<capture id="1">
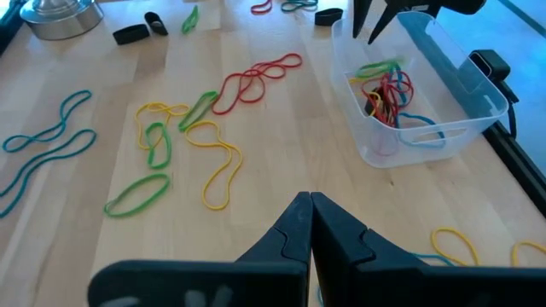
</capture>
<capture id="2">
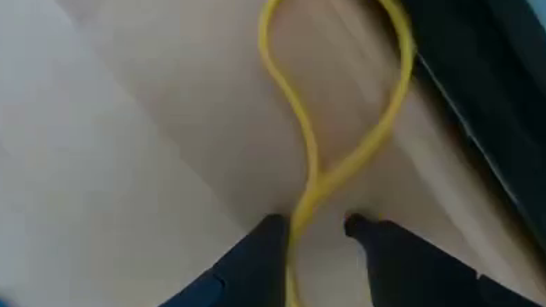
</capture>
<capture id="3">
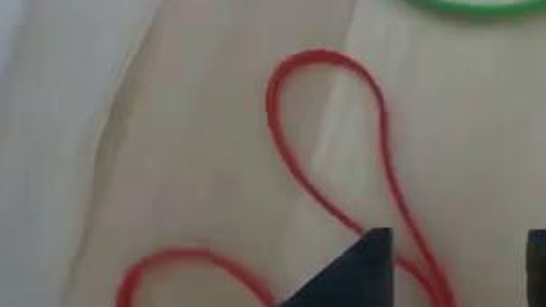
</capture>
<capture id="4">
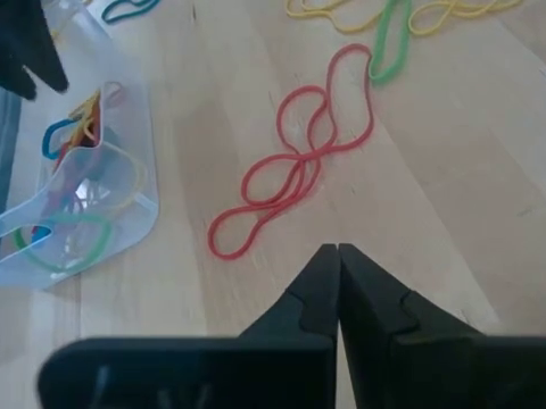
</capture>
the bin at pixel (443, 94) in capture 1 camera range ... 39.2 cm
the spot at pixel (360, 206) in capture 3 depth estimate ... 13.0 cm
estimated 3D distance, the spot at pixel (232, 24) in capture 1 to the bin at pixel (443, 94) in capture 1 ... 37.5 cm
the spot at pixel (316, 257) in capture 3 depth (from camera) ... 13.1 cm
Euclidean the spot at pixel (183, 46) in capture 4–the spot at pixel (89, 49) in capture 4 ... 14.9 cm
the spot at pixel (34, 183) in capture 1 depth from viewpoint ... 32.8 cm
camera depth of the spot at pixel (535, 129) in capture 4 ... 18.0 cm
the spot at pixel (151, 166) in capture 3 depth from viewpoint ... 14.5 cm
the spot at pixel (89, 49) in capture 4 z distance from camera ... 43.3 cm
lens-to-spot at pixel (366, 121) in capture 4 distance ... 22.7 cm
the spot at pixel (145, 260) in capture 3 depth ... 14.3 cm
